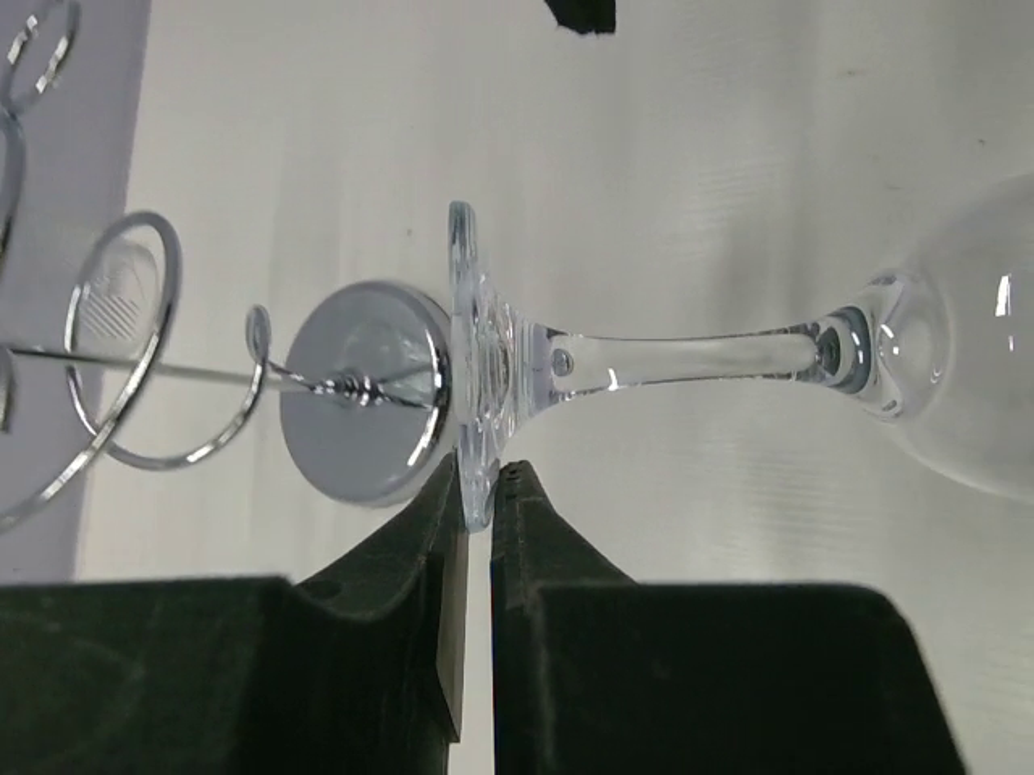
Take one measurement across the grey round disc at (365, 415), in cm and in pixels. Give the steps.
Real size ~ 14.4 cm
Endpoints: (360, 283), (370, 506)
Apparent size = sqrt((370 - 360)**2 + (506 - 283)**2) = 223 px
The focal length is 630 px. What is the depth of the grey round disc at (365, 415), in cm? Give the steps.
Distance from the camera = focal length * real size / apparent size = 630 * 14.4 / 223 = 40.7 cm
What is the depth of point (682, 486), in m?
0.317
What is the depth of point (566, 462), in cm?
34.9
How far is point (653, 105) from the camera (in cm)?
34.7
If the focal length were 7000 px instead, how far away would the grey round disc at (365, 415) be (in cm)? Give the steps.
Distance from the camera = focal length * real size / apparent size = 7000 * 14.4 / 223 = 452.0 cm
